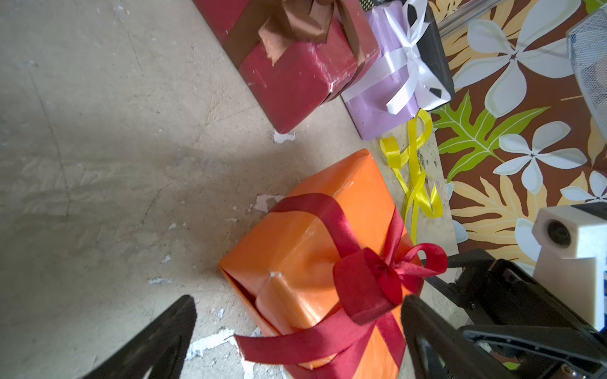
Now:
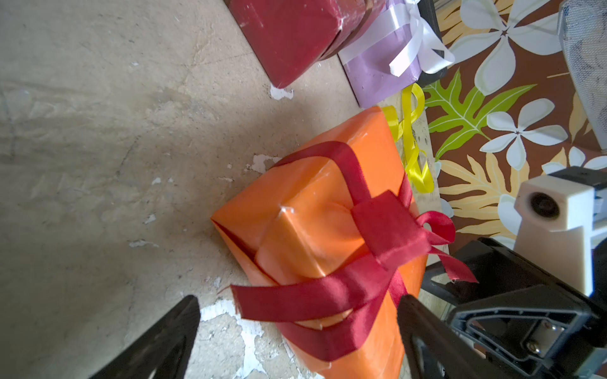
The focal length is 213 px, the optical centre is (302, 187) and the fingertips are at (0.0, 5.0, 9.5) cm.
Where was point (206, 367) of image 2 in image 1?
out of view
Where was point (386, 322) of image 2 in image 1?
[374, 357]
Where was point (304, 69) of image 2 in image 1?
[302, 119]
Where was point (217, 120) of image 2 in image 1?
[225, 168]
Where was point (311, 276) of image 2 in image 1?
[299, 326]
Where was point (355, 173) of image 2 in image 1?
[341, 226]
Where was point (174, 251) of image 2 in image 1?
[185, 286]
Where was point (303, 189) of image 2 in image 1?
[290, 252]
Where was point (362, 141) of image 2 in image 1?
[348, 192]
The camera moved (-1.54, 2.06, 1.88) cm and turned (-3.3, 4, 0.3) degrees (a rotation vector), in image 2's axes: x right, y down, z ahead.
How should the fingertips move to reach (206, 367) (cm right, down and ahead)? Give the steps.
In image 1: out of view, so can't triangulate
Depth by eye ~ 12.6 cm
Right of the camera ~ -5.7 cm
Down from the camera ~ 10.0 cm
From the fingertips = (right, down, depth) - fingertips = (-5.7, 10.0, 12.6) - (0.0, 5.0, 9.5) = (-5.7, 5.0, 3.1) cm
Is that point where the fingertips would close? no
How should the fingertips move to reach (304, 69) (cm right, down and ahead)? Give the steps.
In image 1: (302, 119)
Lens distortion: small
Corrected for the turn = (302, 119) rotated by (3.3, -4, -0.3) degrees = (287, 105)
Parallax in y = 105 - 69 = 36 px
Pixels from centre = 105 - 187 = -82 px
Depth = (focal length * move down - pixels from centre * move ahead) / parallax = (213 * 2.06 - (-82) * 1.88) / 36 = (438.78 - (-154.16)) / 36 = 592.94 / 36 = 16.5 cm
Right of the camera ~ 0.2 cm
Down from the camera ~ -8.6 cm
From the fingertips = (right, down, depth) - fingertips = (0.2, -8.6, 16.5) - (0.0, 5.0, 9.5) = (0.2, -13.6, 7.0) cm
Is that point where the fingertips would close? no
